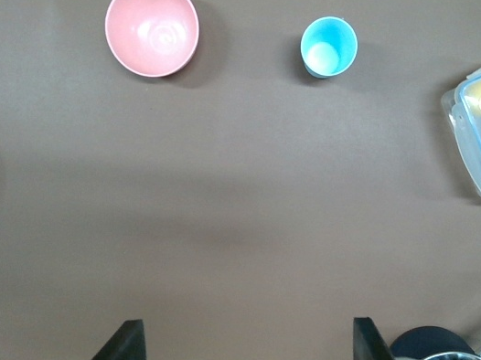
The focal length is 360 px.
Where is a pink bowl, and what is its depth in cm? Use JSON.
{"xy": [150, 19], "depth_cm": 54.2}
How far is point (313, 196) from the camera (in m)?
0.591
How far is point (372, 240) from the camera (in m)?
0.601
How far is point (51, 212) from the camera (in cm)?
60.6
